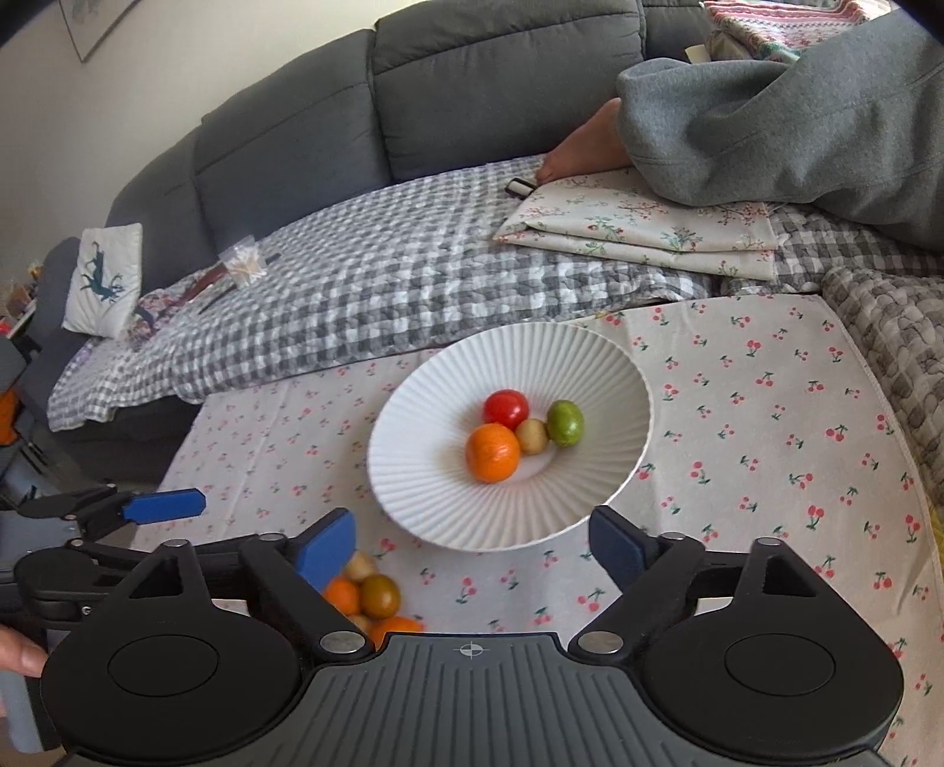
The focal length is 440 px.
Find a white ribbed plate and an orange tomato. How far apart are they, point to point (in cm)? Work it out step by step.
White ribbed plate: pixel (420, 480), depth ≈ 32.9 cm
Orange tomato: pixel (493, 451), depth ≈ 30.9 cm
Offset across the image ≈ 5.9 cm
Depth offset = 32.9 - 30.9 = 2.0 cm
Straight-line distance = √(offset across the image² + depth offset²) = √(5.9² + 2.0²) = 6.2 cm
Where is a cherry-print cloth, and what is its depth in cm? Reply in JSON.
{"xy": [778, 435], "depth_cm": 26.6}
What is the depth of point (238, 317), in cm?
59.0
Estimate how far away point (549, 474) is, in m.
0.313
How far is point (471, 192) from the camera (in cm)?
69.6
